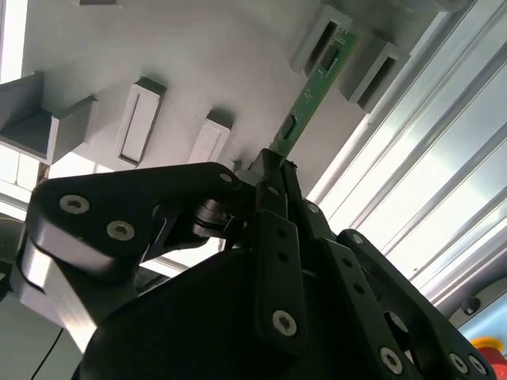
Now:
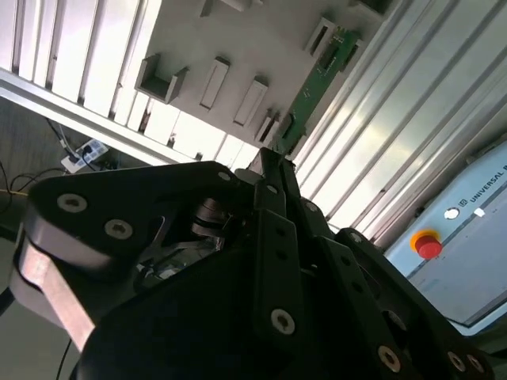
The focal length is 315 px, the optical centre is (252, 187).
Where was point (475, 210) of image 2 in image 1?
out of view
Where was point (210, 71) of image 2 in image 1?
[129, 104]
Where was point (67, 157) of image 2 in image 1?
hidden
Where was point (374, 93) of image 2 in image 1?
[410, 136]
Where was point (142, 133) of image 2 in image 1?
hidden
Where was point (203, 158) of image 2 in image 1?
hidden
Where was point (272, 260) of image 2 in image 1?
on the gripper
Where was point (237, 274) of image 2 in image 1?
on the gripper
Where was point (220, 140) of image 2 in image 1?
hidden
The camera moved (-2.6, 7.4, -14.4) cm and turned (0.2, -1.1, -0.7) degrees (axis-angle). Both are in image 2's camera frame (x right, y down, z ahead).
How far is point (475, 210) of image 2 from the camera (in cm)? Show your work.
Same point in image 1: out of view, so can't triangulate
Estimated depth: about 38.2 cm
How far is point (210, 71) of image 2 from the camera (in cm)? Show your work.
Same point in image 1: (129, 104)
Lens distortion: small
Without the rotation = (129, 104) rotated by (-0.2, 1.1, 0.7) degrees = (137, 104)
Parallax in x = 137 - 210 = -73 px
Pixels from centre = 137 - 252 = -115 px
Depth = (focal length * move right - pixels from centre * move ahead) / parallax = (315 * (-2.6) - (-115) * (-14.4)) / (-73) = (-819 - 1656) / (-73) = -2475 / (-73) = 33.9 cm
